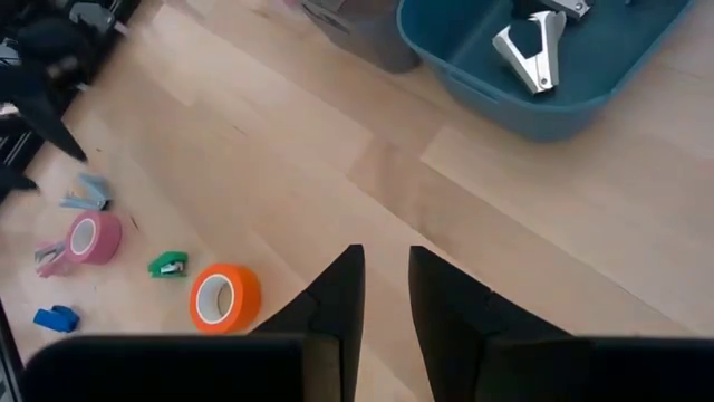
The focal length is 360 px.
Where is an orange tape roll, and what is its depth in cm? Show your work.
Location: (224, 275)
Opposite edges: (191, 298), (260, 298)
Span in the image = 260 - 191 = 69 px
Actual span ~ 6.3 cm
Depth = focal length * actual span / span in the image = 360 * 6.3 / 69 = 32.9 cm
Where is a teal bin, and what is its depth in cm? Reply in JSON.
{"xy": [450, 28], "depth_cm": 28.4}
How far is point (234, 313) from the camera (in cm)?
30.6
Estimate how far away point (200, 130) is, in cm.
42.0
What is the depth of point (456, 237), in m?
0.271
